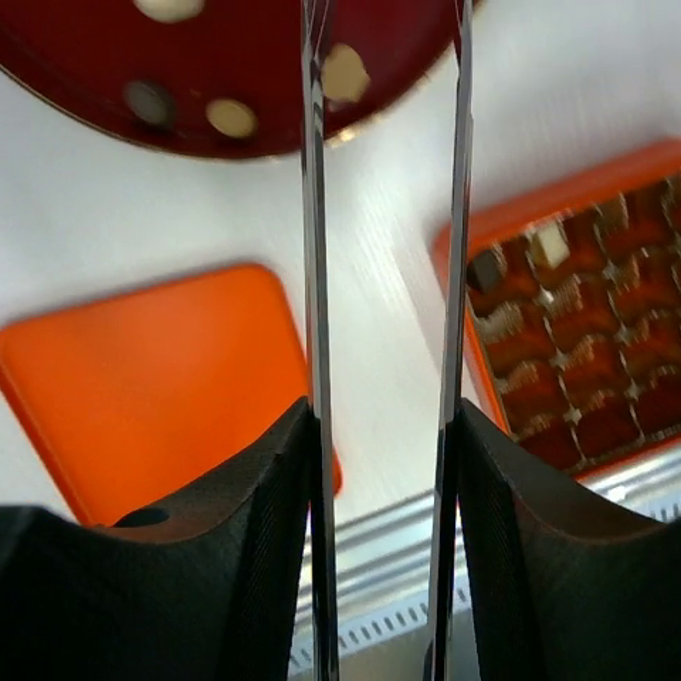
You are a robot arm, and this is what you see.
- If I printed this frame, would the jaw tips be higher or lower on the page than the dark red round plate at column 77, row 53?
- The jaw tips are lower in the frame.
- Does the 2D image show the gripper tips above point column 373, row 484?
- Yep.
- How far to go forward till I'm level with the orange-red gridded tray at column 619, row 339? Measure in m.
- 0.142 metres more.
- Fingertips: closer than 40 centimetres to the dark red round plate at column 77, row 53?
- Yep.
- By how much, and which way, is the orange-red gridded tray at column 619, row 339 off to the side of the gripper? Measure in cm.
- Maybe 14.5 centimetres to the right.
